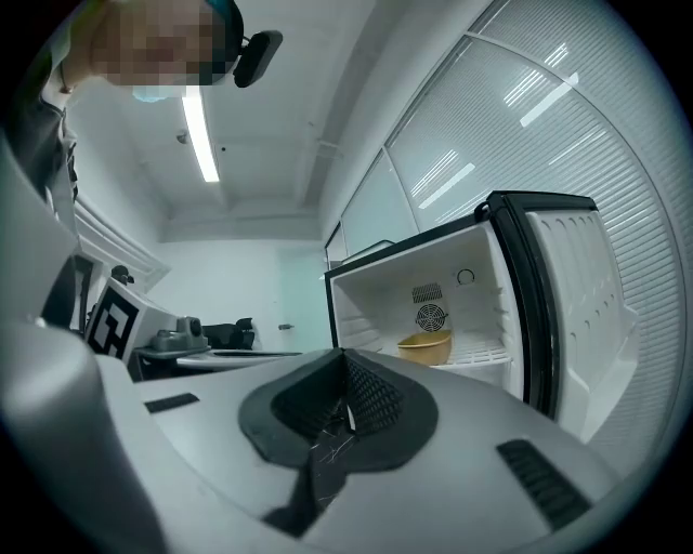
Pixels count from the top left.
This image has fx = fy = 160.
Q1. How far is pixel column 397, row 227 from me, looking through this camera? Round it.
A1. Depth: 4 ft.

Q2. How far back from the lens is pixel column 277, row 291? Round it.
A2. About 8 ft.

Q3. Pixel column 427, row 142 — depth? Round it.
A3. 3 ft.

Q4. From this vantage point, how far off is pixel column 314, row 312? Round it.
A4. Depth: 8 ft.

